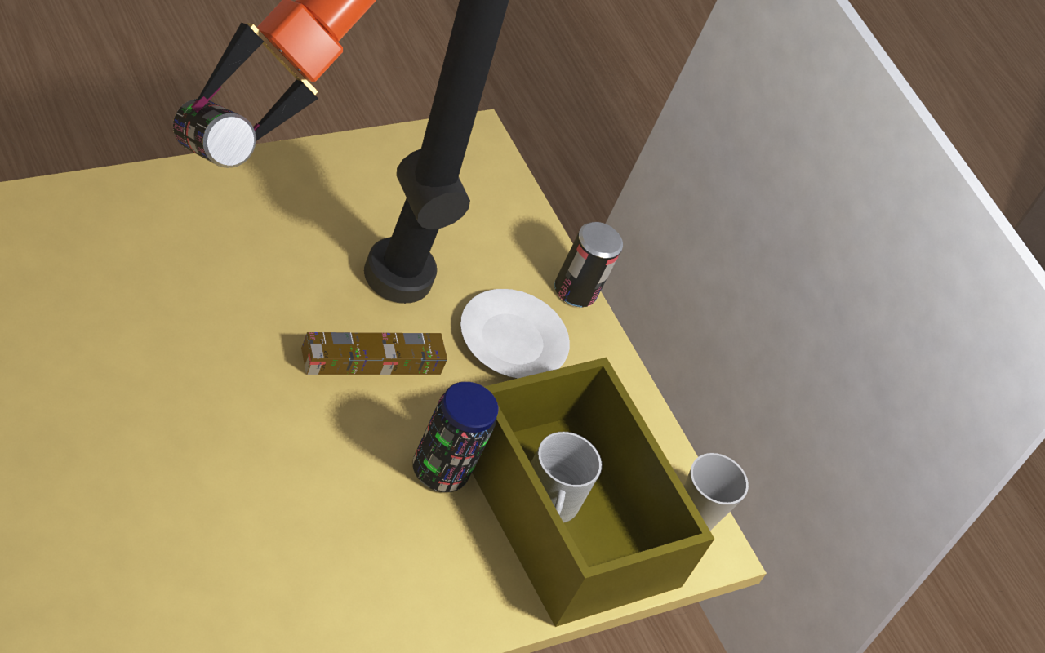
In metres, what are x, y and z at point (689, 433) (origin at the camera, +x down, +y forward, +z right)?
(0.183, 3.511, 0.287)

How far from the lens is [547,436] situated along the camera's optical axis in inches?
109.76

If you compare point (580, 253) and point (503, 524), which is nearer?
point (503, 524)

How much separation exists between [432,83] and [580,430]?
1554 millimetres

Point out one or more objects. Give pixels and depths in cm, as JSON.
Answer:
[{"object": "jar", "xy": [455, 437], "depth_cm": 258.3}, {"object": "cup", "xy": [715, 486], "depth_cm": 276.9}]

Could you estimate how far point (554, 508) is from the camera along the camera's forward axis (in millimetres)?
2566

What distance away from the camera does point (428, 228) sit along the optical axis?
274.6cm

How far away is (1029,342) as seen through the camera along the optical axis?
2757mm

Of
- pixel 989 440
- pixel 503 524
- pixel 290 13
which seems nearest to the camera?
pixel 290 13

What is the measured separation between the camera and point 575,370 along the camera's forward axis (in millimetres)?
2719

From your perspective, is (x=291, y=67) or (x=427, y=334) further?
(x=427, y=334)

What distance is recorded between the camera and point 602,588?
257.1cm

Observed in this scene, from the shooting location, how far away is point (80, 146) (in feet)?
12.502

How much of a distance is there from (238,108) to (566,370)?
1498 mm

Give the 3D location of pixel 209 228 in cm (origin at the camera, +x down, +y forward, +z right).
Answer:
(-13.7, 284.2, -43.6)

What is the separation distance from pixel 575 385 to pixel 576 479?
0.414ft

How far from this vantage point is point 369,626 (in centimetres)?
252.0

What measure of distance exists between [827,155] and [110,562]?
4.084 feet
